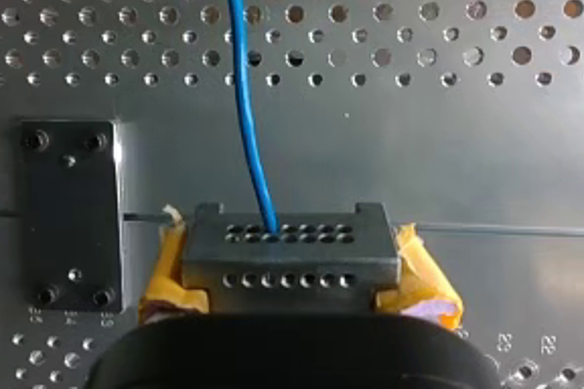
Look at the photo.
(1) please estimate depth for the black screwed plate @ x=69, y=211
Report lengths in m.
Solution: 0.309 metres.
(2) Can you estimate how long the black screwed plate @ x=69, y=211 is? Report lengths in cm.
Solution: 9.8 centimetres or so.
